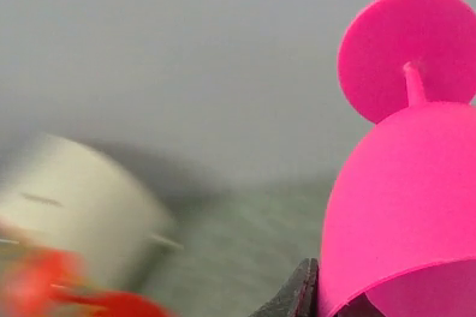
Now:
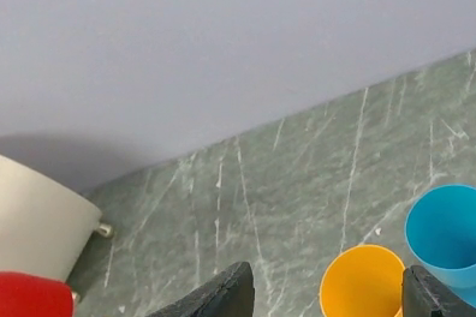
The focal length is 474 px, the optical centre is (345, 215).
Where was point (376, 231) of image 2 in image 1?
hidden
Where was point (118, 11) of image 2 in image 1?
[250, 59]
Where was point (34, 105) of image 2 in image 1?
[140, 119]
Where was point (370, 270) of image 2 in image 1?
out of view
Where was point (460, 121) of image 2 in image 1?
out of view
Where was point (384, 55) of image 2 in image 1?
hidden
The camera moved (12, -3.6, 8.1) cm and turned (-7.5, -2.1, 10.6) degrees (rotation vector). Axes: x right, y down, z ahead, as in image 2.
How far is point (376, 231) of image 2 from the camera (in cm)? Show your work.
Same point in image 1: hidden, so can't triangulate
Depth by eye: about 62.9 cm
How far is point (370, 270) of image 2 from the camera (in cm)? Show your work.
Same point in image 1: out of view, so can't triangulate
Depth by eye: about 46.7 cm
